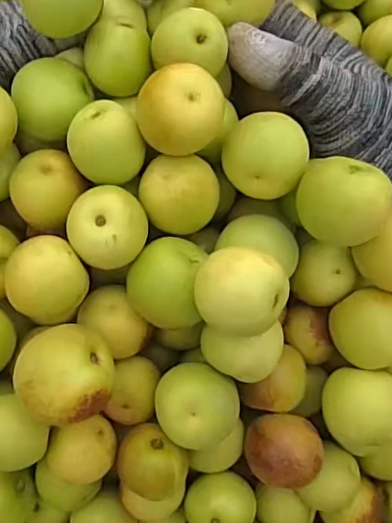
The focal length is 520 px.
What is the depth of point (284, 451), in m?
0.222
